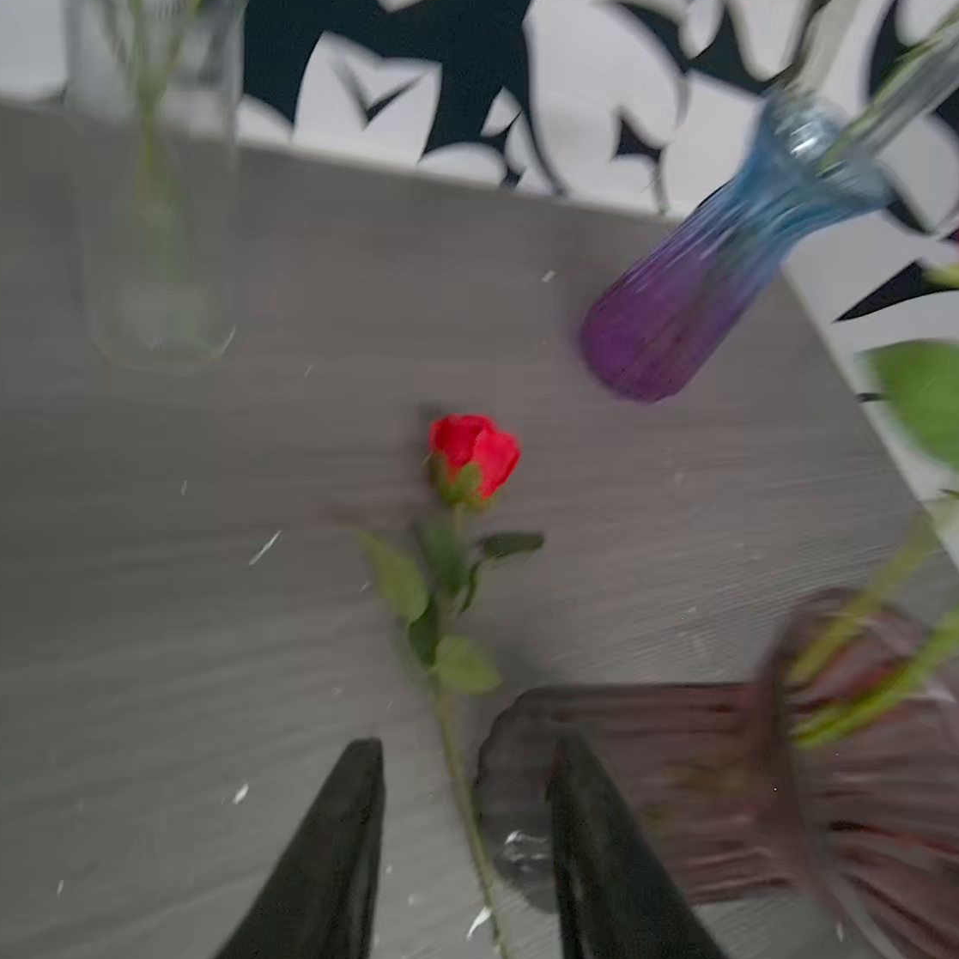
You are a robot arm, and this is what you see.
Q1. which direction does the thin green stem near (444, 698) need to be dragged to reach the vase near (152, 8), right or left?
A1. left

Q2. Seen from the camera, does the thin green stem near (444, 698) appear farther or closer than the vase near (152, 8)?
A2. farther

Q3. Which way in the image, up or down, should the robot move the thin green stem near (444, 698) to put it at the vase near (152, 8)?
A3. up

